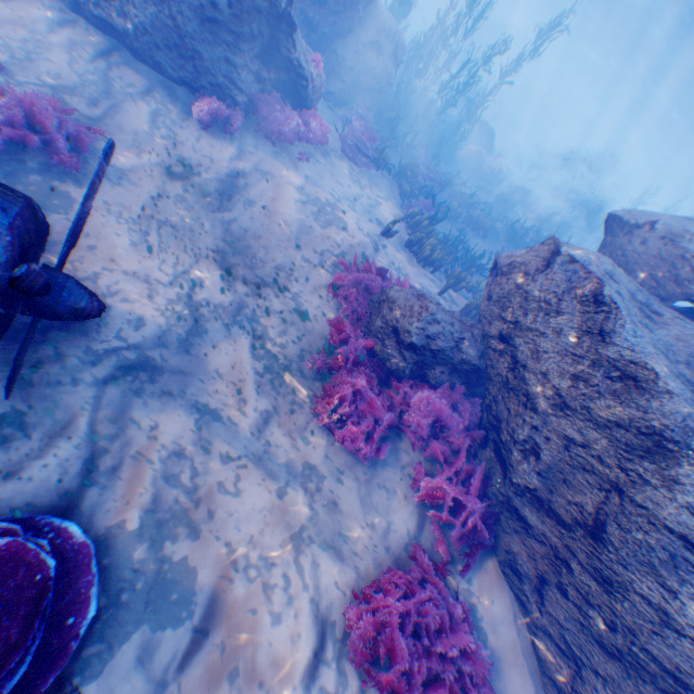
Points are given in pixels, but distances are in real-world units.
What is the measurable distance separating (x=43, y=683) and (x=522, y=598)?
5355 millimetres

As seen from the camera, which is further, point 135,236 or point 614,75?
point 614,75

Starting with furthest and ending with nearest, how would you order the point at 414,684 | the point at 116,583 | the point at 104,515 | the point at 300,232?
the point at 300,232
the point at 414,684
the point at 104,515
the point at 116,583

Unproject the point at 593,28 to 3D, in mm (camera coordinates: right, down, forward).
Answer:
(22994, -29665, 32344)

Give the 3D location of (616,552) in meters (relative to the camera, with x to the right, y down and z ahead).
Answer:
(2.95, 2.25, 3.80)

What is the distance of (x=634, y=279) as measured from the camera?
20.7 feet

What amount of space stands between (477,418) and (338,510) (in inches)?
117

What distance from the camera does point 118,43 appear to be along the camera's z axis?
715 cm

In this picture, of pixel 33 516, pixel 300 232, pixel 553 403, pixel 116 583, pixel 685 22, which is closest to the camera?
pixel 33 516

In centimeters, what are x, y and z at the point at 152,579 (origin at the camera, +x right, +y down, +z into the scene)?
(-180, 215, 321)

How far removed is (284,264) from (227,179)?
2.29 metres

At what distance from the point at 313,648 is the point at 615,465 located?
387cm

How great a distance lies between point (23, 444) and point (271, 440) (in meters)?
2.48

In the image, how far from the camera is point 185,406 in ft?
14.3

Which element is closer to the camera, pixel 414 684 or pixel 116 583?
pixel 116 583

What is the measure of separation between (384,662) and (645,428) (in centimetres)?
386

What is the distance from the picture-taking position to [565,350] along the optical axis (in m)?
4.60

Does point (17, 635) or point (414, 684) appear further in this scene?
point (414, 684)

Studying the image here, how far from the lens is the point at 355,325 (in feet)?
21.6

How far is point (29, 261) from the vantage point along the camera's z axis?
3.30m

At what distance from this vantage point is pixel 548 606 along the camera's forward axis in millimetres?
4547

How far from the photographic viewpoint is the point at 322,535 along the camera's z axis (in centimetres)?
428

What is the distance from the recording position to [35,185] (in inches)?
192
